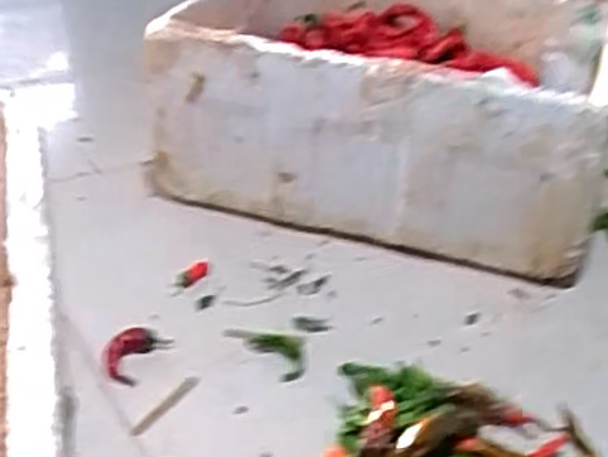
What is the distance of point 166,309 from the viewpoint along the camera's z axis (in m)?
1.064

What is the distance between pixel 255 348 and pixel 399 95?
371 millimetres

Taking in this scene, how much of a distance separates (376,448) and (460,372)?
21.7 centimetres

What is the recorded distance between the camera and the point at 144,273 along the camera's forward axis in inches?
44.62

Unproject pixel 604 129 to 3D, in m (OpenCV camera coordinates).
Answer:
(0.369, -0.122, 1.088)

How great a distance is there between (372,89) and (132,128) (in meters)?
0.393

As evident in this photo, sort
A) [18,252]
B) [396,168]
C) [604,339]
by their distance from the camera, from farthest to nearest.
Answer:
[396,168] → [604,339] → [18,252]

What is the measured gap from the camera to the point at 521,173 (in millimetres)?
1131

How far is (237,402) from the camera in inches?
37.01

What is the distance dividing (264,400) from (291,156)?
35.2 centimetres

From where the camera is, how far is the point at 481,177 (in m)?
1.145

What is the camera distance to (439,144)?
3.733 feet

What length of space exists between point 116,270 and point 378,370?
392 mm

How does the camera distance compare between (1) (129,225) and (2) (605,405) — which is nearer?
(2) (605,405)

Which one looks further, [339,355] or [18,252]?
[339,355]

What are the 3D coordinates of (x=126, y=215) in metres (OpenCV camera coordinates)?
(-0.256, -0.019, 1.308)

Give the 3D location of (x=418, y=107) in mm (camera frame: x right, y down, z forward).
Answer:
(146, -154, 1136)

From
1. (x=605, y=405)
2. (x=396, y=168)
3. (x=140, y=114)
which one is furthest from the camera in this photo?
(x=140, y=114)

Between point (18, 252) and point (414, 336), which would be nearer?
point (18, 252)

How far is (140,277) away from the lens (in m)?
1.129

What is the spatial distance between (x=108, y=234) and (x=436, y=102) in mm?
493

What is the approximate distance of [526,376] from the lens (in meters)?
1.002

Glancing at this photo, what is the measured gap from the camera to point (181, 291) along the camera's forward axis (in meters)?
1.093
